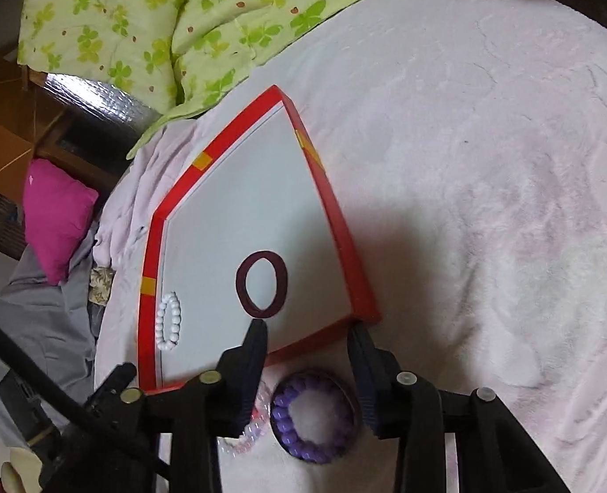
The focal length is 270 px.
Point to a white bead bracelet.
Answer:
[168, 320]

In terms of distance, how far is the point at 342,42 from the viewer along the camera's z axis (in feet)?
0.985

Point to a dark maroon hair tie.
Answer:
(262, 283)

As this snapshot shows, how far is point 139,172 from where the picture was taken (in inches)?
19.58

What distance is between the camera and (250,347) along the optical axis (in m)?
0.093

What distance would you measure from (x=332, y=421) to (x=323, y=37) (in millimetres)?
493

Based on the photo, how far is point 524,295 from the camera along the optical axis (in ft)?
0.318

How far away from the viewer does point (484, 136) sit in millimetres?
138

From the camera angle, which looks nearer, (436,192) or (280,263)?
(436,192)

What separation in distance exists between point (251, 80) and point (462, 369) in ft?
1.781

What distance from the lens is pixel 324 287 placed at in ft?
0.548

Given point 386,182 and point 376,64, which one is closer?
point 386,182

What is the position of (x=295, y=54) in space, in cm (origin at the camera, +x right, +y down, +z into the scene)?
(-1.3, -32.5, 37.3)

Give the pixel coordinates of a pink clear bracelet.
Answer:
[250, 427]

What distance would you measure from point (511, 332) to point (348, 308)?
9.1 cm

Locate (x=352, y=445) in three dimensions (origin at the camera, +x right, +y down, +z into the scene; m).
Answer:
(0.027, 0.109, 0.117)

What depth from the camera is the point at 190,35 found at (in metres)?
0.527

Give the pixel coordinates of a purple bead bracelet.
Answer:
(312,416)

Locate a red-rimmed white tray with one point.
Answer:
[345,254]

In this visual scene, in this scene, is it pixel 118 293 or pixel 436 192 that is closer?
pixel 436 192

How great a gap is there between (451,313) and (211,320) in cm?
19.3

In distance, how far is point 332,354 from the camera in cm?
14.8
